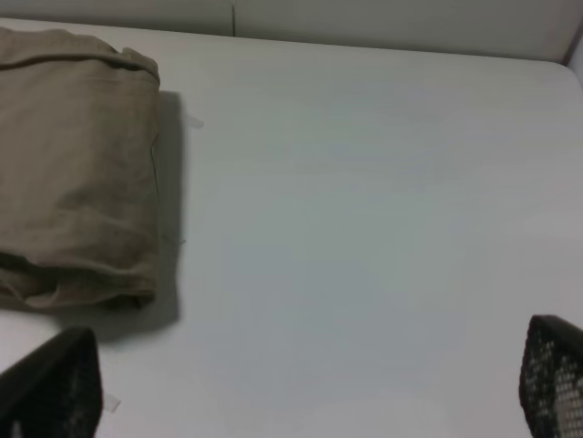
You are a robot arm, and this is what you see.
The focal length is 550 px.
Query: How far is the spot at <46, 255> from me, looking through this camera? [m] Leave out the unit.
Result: 0.332
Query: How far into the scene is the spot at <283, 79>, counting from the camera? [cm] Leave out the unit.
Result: 61.4
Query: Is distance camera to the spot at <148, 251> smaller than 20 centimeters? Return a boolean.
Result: False
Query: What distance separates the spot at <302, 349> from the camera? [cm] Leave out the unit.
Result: 39.9
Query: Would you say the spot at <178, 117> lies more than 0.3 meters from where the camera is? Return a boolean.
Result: True
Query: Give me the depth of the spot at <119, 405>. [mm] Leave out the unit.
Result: 359
